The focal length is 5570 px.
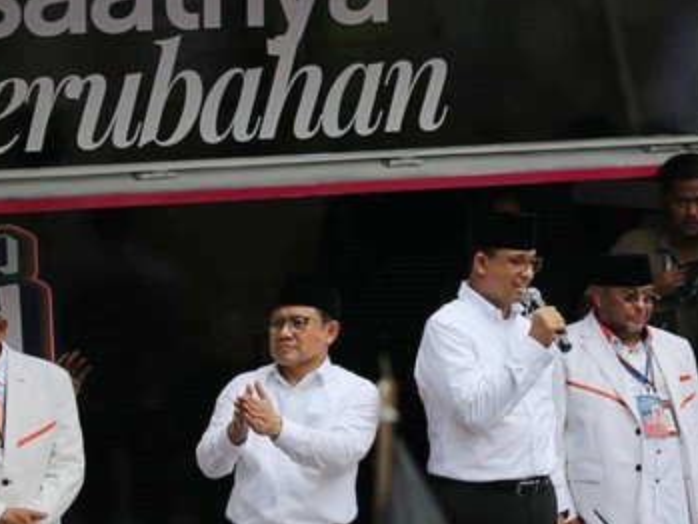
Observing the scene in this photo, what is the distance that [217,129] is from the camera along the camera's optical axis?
21.3 meters

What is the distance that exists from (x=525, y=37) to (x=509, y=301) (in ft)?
6.92

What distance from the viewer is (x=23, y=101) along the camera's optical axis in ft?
68.4

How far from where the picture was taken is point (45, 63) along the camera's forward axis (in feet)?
68.1

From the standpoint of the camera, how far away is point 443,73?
860 inches

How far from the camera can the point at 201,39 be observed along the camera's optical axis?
21.1m

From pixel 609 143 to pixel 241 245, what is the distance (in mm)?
1593

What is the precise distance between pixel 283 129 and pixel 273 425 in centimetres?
271

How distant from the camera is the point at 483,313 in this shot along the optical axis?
793 inches

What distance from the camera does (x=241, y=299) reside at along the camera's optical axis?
74.9 ft

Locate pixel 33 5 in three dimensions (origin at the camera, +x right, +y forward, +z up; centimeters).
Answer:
(-116, 2054, 95)

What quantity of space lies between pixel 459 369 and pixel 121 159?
77.7 inches

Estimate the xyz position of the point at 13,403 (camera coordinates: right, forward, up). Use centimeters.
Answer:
(-120, 1985, -50)

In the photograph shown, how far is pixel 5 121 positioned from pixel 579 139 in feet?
8.85

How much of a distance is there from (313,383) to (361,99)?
2.13 meters

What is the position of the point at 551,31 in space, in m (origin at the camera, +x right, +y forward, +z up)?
(0.80, 22.03, 0.91)

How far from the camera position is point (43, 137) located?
20938 mm

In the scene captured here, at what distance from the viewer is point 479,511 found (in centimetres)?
2003
